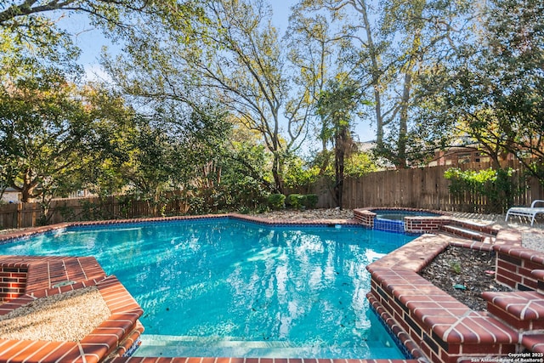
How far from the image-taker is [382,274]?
3082mm

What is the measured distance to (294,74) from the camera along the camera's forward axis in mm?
12938

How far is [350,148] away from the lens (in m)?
11.2

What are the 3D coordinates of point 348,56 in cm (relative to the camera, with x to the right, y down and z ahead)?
(291, -478, 1094)

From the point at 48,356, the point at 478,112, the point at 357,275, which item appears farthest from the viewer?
the point at 478,112

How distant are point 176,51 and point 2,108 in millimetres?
5710

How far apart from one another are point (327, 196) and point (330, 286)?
899cm

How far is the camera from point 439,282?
320 centimetres

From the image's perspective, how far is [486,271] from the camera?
3504 millimetres

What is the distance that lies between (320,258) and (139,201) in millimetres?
8800

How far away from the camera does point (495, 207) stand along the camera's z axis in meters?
8.15

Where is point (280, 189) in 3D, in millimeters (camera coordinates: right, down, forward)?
(362, 343, 12812)

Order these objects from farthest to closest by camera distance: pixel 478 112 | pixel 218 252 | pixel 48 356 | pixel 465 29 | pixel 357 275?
pixel 465 29 > pixel 478 112 > pixel 218 252 > pixel 357 275 > pixel 48 356

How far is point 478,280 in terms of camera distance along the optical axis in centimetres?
325

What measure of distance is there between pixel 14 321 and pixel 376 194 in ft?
36.2

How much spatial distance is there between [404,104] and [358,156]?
2591mm

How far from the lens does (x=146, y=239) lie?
7.70 metres

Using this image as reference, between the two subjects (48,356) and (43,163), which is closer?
(48,356)

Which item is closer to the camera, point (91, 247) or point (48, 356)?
point (48, 356)

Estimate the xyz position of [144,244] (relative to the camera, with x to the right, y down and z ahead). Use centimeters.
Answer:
(-316, 155, 707)

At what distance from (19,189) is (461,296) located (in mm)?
13361

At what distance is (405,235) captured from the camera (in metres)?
7.21

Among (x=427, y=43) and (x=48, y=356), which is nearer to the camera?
(x=48, y=356)
